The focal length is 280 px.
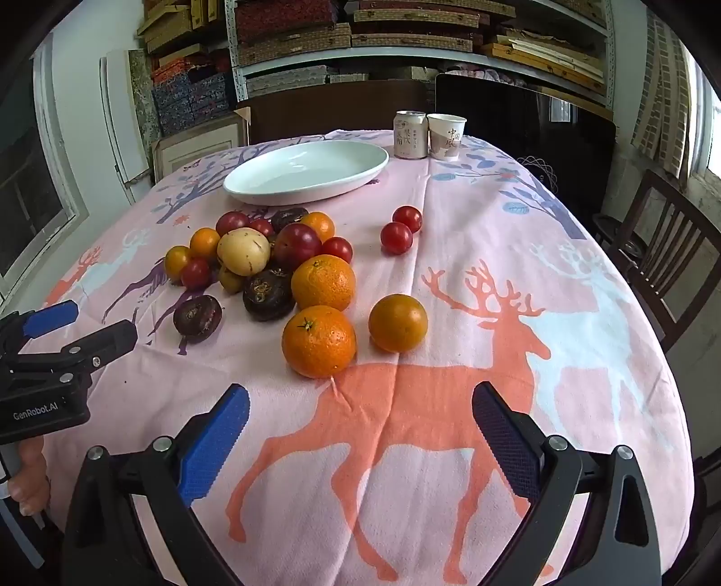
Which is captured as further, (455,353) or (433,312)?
(433,312)

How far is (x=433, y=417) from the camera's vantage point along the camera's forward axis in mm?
148

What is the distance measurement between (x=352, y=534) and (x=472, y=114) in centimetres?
303.2

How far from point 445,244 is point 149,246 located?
0.402 metres

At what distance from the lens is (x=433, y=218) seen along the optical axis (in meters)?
0.295

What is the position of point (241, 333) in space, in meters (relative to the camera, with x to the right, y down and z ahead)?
(-0.093, 0.020, 0.200)

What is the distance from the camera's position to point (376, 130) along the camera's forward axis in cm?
61.7

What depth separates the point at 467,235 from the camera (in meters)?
0.264

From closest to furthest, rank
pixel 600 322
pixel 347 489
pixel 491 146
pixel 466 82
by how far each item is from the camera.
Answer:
pixel 347 489, pixel 600 322, pixel 491 146, pixel 466 82

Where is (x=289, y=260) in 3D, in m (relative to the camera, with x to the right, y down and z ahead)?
(-0.059, -0.038, 0.217)

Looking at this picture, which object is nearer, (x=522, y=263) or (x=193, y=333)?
(x=193, y=333)

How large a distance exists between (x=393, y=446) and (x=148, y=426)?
170 millimetres

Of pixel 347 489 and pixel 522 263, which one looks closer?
pixel 347 489

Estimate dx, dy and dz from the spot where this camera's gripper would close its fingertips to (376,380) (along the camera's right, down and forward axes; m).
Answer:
(0.008, 0.008, 0.039)

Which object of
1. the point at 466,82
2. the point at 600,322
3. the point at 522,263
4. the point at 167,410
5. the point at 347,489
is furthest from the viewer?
the point at 466,82

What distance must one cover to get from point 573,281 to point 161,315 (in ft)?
1.319

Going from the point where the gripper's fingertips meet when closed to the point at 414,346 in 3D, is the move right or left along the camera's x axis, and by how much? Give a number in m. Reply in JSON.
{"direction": "right", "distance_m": 0.032}

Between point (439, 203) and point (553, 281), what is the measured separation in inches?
6.81

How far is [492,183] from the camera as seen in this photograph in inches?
13.95

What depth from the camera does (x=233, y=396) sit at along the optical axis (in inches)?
3.83

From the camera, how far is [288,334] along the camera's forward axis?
0.158 meters

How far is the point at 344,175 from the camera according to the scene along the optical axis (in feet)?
1.295

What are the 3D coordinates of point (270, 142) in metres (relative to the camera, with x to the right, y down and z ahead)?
(-0.244, -0.441, 0.617)

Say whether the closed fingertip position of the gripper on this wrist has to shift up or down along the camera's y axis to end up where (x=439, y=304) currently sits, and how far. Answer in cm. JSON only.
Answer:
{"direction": "up", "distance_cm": 3.9}

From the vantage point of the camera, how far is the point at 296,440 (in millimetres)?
142

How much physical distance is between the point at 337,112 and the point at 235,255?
116.7 cm

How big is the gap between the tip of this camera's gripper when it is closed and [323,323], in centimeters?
4.5
